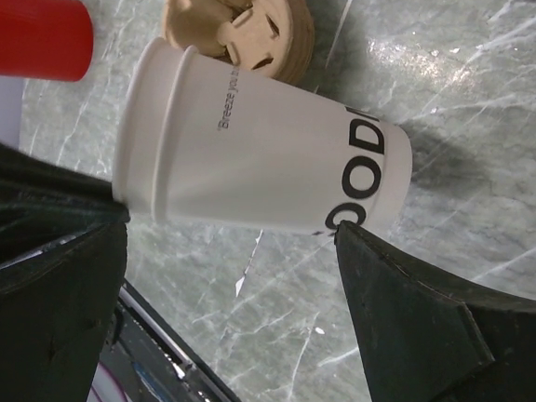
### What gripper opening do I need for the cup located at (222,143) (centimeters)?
Something like 6.8 cm.

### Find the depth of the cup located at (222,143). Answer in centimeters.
It's 14.8 cm away.

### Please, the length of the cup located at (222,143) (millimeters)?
It's 129 mm long.

